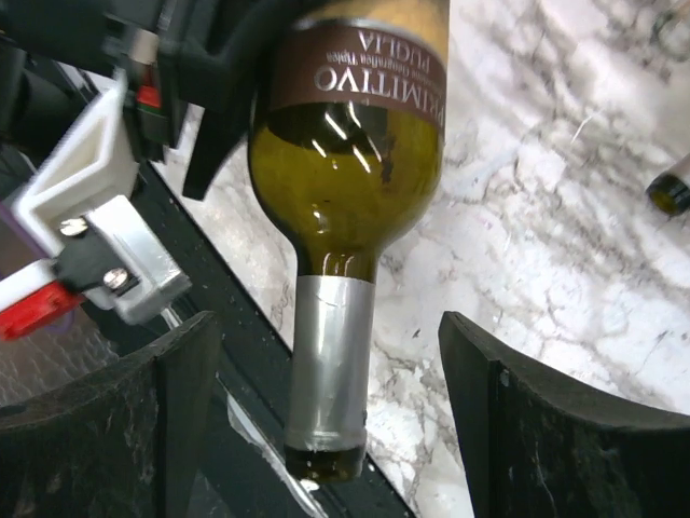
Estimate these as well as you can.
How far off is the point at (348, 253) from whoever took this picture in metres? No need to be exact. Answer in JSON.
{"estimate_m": 0.16}

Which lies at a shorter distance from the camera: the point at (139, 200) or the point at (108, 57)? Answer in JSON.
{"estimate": "point at (108, 57)"}

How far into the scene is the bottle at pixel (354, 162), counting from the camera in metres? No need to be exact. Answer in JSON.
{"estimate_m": 0.15}

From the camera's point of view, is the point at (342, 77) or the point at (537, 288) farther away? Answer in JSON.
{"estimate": "point at (537, 288)"}

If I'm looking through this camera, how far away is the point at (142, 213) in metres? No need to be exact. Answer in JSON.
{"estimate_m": 0.41}

